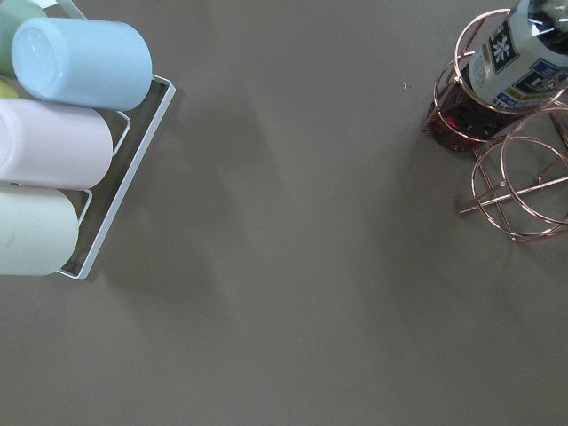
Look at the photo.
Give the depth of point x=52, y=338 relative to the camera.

416 millimetres

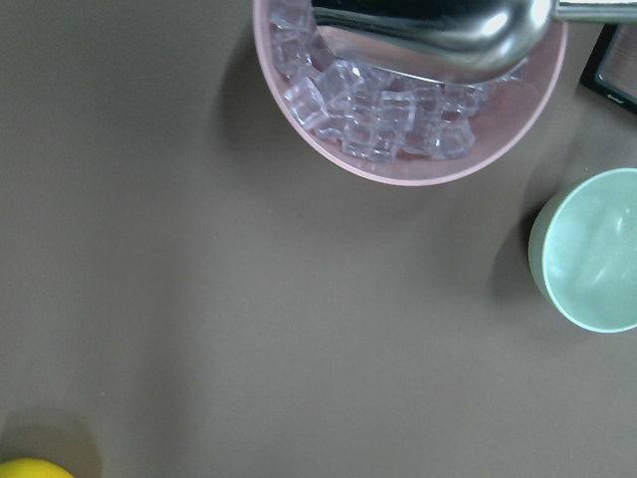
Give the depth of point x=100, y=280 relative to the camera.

362 millimetres

